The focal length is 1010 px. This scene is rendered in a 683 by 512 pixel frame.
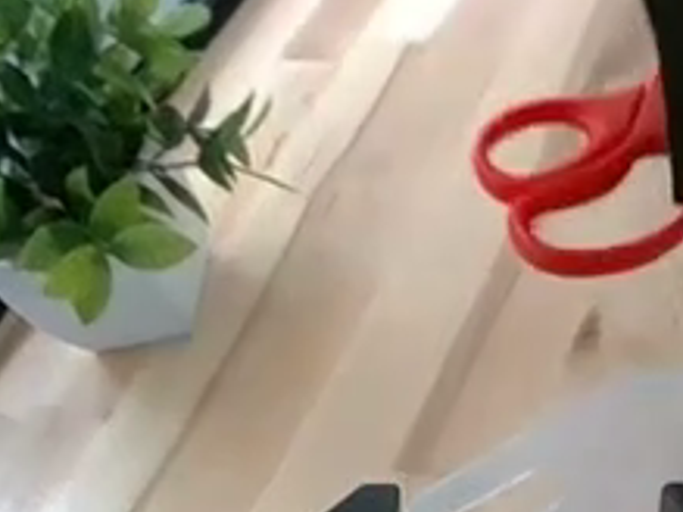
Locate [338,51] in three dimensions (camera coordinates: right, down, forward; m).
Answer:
(0.000, -0.103, 0.528)

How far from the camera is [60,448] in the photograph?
41.5 centimetres

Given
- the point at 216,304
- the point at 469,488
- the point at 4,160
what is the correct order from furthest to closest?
1. the point at 216,304
2. the point at 4,160
3. the point at 469,488

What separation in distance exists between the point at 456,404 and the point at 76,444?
6.34 inches

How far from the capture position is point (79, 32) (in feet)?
1.211

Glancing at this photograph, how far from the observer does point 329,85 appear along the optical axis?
0.510m

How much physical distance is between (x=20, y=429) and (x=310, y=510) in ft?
0.493

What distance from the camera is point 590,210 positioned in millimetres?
387

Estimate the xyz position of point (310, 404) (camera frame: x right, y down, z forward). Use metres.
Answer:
(-0.011, 0.056, 0.379)

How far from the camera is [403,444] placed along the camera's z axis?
1.145ft

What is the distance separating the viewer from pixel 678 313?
0.340m

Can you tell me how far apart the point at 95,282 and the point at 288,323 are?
0.097 metres

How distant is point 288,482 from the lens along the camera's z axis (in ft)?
1.174

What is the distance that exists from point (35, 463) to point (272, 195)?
155 millimetres

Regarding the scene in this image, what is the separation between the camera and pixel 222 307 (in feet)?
1.420

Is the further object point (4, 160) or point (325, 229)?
point (325, 229)

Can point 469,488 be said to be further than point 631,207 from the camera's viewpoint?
No

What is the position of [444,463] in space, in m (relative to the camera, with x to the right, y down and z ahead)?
(0.035, 0.071, 0.337)

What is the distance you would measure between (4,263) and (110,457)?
3.33 inches

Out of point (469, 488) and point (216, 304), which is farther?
point (216, 304)

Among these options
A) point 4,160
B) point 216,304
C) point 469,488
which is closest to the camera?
point 469,488

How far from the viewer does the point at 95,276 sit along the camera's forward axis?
0.336m

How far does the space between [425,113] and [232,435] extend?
0.176 m
